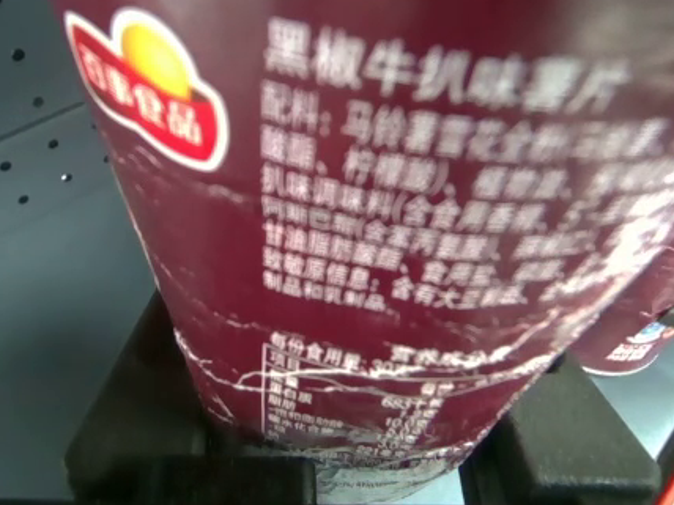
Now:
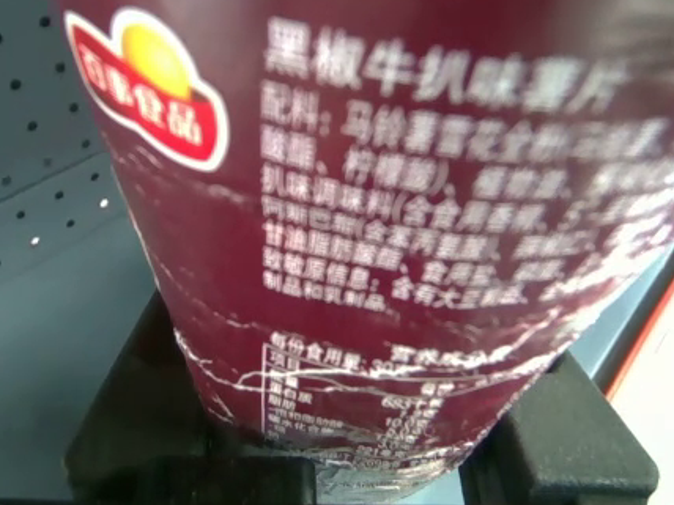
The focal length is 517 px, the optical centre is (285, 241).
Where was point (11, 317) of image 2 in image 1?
[36, 261]
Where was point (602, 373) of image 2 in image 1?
out of view
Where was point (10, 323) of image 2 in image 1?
[34, 268]
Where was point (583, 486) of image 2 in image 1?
on the gripper
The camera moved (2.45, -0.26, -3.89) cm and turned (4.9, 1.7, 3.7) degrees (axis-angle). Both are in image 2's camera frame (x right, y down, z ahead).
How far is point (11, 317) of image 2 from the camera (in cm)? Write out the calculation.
In image 1: (36, 261)
Lens distortion: small
Without the rotation = (36, 261) rotated by (-4.9, -1.7, -3.7) degrees = (18, 323)
Shift in x = 18 - 11 = 7 px, too small to triangulate
Depth by eye ≈ 31.2 cm
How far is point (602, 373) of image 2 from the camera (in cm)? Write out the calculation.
In image 1: out of view, so can't triangulate
Depth by eye ≈ 28.7 cm
